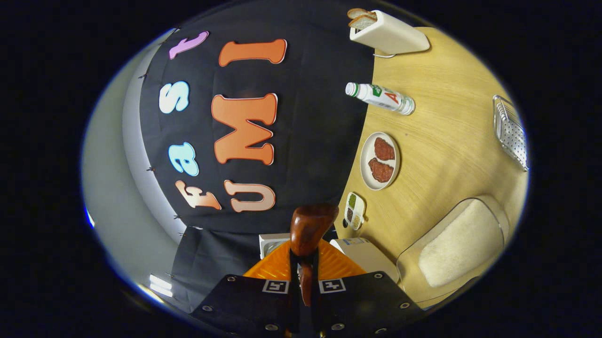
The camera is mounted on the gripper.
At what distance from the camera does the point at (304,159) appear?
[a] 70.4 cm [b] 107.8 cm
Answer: a
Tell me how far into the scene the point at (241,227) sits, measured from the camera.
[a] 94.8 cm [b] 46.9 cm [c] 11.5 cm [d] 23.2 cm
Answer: a
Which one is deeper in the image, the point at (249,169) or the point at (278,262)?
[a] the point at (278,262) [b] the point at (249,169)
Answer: b
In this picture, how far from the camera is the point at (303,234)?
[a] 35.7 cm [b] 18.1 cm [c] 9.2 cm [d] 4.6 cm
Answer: c
